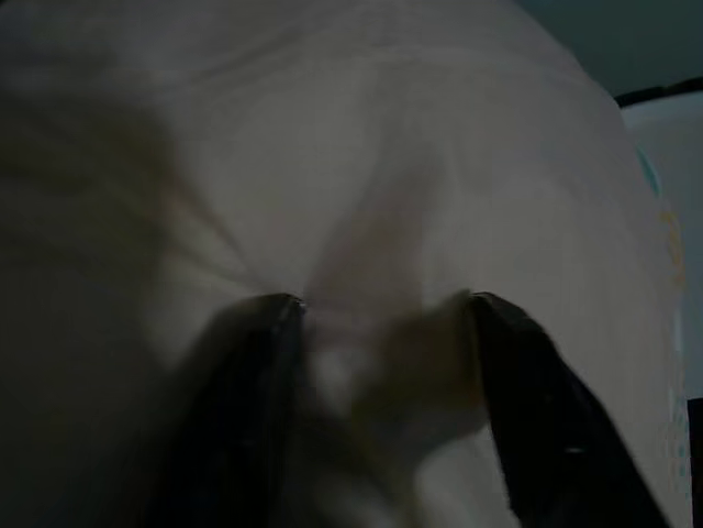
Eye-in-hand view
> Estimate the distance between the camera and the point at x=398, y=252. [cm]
approximately 11.0 cm
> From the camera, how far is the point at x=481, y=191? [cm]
approximately 12.5 cm
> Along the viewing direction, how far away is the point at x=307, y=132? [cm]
approximately 10.3 cm
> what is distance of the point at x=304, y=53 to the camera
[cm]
approximately 10.5 cm
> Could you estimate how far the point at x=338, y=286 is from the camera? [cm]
approximately 10.5 cm
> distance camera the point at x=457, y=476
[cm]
approximately 10.3 cm
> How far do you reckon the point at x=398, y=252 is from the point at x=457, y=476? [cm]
approximately 5.4 cm
